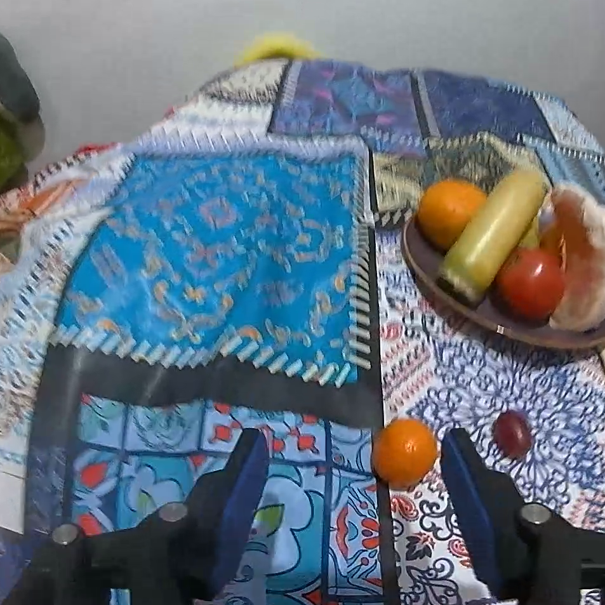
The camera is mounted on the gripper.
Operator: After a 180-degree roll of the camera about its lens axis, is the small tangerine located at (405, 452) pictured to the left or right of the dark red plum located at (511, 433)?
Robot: Right
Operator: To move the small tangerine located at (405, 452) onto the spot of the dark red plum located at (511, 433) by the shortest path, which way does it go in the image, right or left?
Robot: Right
